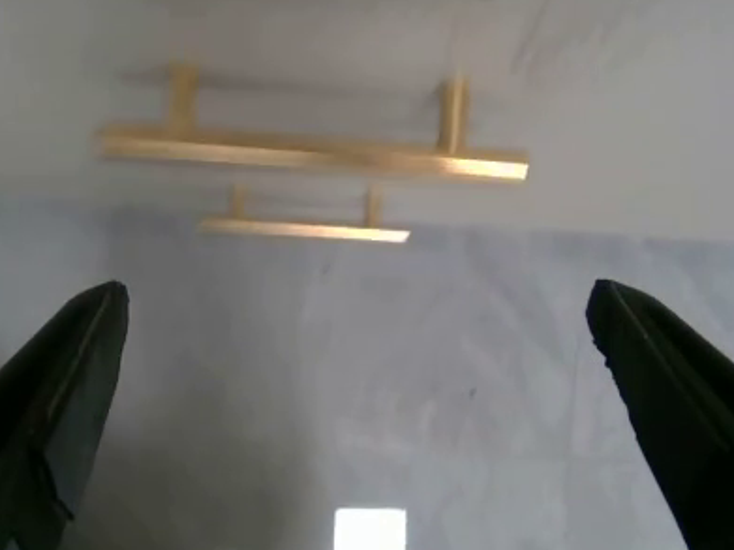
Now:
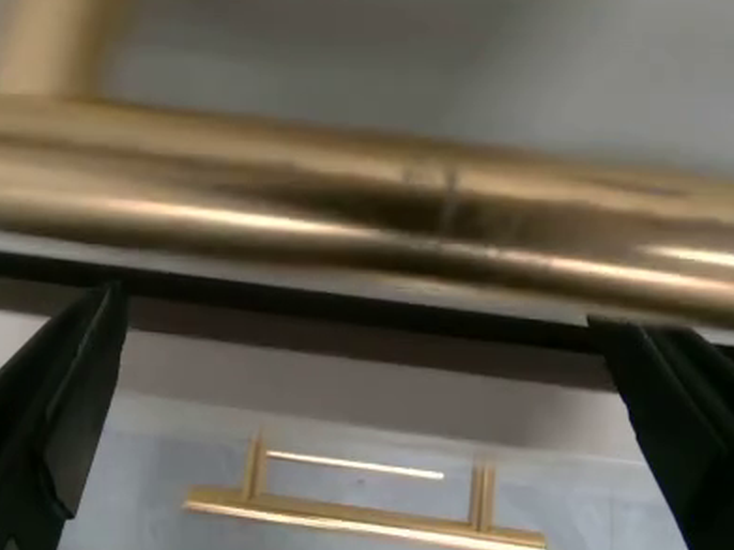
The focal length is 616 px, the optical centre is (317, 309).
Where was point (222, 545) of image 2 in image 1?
[184, 342]
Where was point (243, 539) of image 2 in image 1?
[205, 335]
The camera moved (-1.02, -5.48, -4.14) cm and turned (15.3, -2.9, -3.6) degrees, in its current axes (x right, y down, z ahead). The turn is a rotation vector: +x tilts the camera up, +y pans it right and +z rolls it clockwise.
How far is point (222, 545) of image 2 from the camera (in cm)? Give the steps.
Match in image 1: (184, 342)
Lens distortion: small
Corrected for the turn = (184, 342) rotated by (-15.3, 2.9, 3.6) degrees = (203, 504)
Parallax in y = 504 - 545 = -41 px
Pixels from centre = 504 - 309 = 195 px
Depth = (focal length * move down - pixels from centre * move ahead) / parallax = (616 * (-5.48) - 195 * (-4.14)) / (-41) = (-3375.68 - (-807.3)) / (-41) = -2568.38 / (-41) = 62.6 cm
